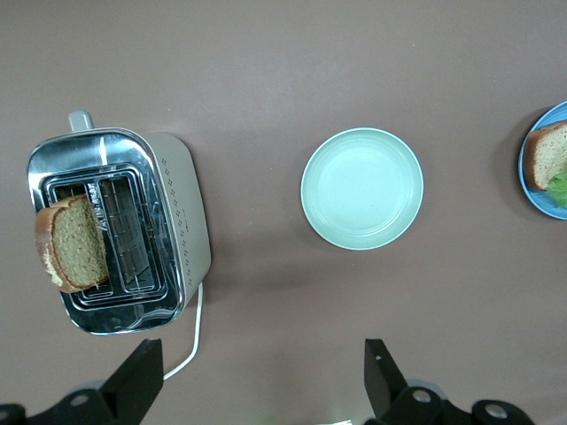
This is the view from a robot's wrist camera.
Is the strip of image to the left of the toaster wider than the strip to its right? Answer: No
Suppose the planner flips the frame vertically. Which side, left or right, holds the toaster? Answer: Left
